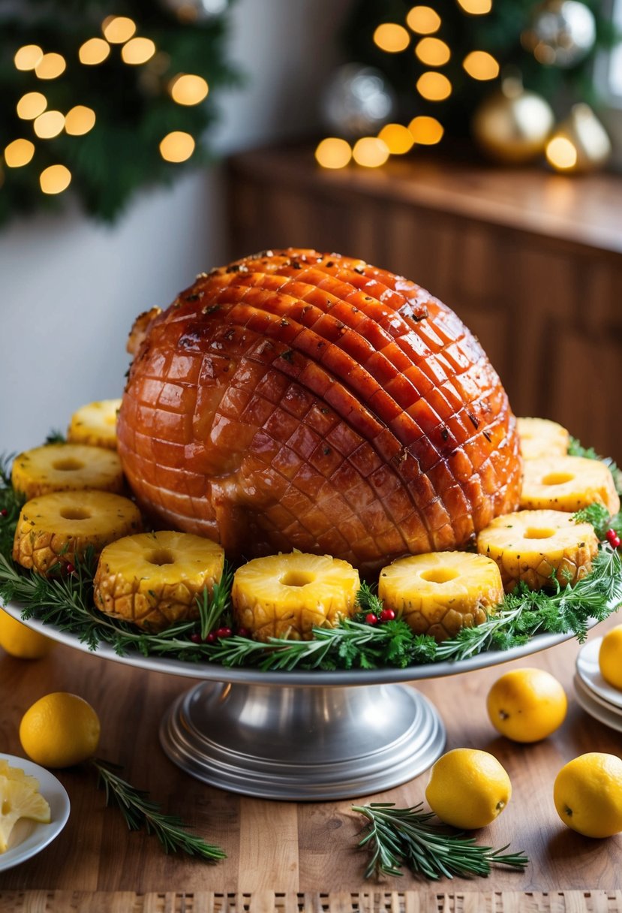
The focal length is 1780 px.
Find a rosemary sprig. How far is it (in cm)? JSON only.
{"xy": [425, 846], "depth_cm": 106.1}
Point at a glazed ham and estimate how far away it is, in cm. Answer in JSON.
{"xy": [317, 413], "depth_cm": 111.7}
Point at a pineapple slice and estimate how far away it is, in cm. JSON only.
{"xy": [156, 577], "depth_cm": 107.0}
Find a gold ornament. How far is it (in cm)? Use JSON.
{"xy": [512, 123], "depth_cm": 219.2}
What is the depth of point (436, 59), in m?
2.265
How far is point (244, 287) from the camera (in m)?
1.183
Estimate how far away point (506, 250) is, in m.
1.983
